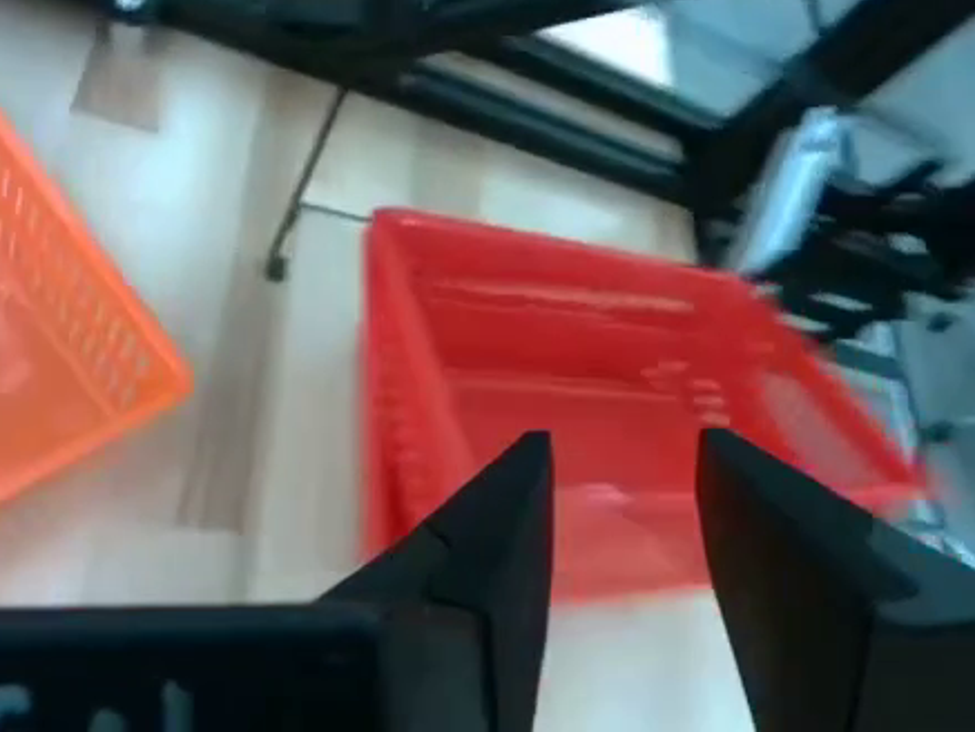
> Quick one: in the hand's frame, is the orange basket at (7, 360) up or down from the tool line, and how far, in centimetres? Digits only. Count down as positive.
3.3
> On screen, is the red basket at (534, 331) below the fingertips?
no
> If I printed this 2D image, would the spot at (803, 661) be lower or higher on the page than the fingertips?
lower
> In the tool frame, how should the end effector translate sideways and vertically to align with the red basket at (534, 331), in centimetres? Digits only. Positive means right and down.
-2.0, 3.7
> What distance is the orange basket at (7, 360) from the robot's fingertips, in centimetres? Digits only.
23.3
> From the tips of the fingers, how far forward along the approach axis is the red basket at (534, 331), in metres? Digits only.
0.164
